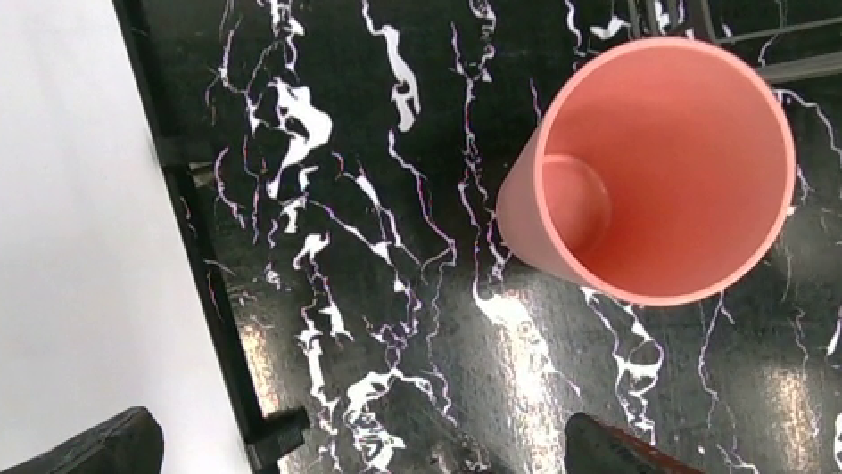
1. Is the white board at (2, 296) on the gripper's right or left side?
left
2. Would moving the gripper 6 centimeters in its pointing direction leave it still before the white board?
yes
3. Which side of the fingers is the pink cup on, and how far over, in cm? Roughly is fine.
12 right
